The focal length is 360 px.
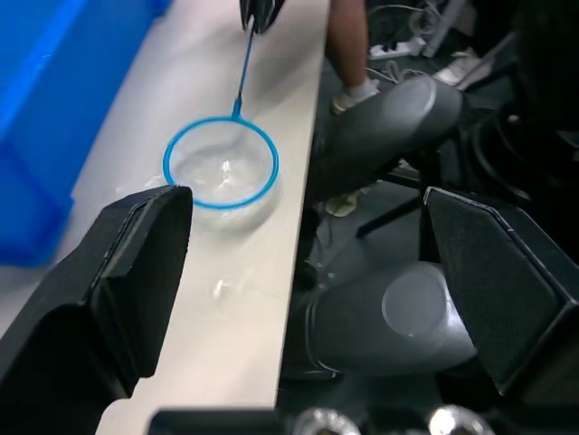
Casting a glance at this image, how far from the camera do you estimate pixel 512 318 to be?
6.5 centimetres

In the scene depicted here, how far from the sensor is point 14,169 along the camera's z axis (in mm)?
178

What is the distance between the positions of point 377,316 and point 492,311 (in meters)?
0.264

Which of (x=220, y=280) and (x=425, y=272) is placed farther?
(x=425, y=272)

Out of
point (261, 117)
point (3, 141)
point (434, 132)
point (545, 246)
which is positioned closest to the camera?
point (545, 246)

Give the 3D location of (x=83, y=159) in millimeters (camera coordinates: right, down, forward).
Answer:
(-147, -40, 254)

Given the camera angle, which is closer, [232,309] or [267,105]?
[232,309]

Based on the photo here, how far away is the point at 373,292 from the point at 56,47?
306 millimetres

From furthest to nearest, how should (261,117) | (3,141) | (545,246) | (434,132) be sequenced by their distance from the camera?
1. (434,132)
2. (261,117)
3. (3,141)
4. (545,246)

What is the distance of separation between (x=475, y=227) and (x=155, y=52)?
0.326 meters

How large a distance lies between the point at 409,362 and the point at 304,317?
0.132 meters

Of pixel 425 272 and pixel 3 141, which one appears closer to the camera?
pixel 3 141

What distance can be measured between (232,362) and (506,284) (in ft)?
0.514

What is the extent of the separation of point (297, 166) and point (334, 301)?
0.178 meters

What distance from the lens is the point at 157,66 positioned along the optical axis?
30.5 centimetres

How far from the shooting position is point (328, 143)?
0.489m

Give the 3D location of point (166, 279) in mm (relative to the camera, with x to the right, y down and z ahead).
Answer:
(-26, 14, 76)

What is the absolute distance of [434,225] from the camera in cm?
9.4

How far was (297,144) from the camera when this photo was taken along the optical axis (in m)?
0.270

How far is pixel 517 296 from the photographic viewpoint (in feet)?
0.211

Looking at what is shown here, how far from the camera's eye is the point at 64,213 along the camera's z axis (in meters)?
0.224

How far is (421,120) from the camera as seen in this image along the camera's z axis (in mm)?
392

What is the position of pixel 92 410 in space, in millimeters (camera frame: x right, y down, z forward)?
(-34, 34, 60)
